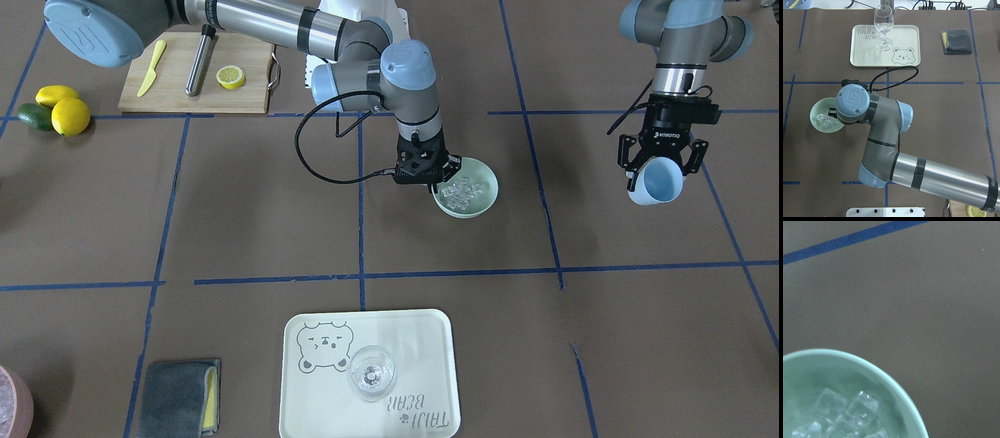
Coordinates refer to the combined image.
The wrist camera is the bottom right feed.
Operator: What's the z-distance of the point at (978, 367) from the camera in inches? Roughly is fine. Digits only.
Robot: 7
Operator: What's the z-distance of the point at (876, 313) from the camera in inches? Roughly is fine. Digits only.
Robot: 8
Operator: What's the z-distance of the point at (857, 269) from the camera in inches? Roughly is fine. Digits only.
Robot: 9
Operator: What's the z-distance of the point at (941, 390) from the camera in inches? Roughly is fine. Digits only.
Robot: 7
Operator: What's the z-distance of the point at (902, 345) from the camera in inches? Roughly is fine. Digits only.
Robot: 8
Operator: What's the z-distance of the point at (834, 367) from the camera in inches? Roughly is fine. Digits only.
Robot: 8
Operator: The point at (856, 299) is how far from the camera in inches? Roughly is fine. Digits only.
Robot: 9
